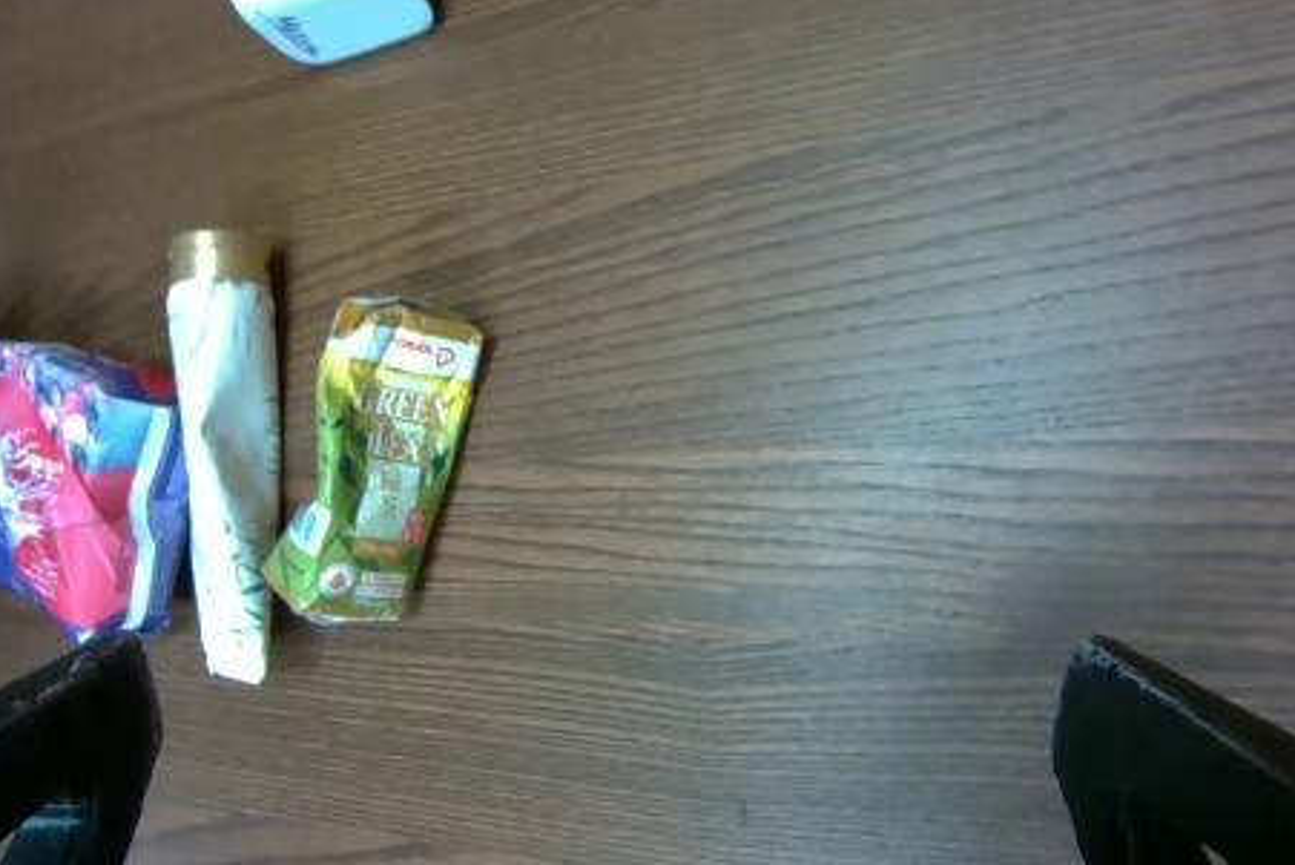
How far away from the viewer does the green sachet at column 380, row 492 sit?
I'd estimate 39 centimetres.
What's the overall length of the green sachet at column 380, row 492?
About 14 centimetres, I think.
